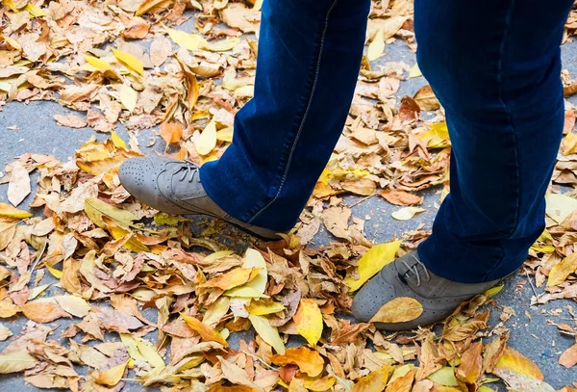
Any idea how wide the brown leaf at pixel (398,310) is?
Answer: roughly 4cm
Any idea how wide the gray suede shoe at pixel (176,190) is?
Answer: roughly 9cm
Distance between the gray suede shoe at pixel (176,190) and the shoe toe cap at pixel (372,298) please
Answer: roughly 35cm
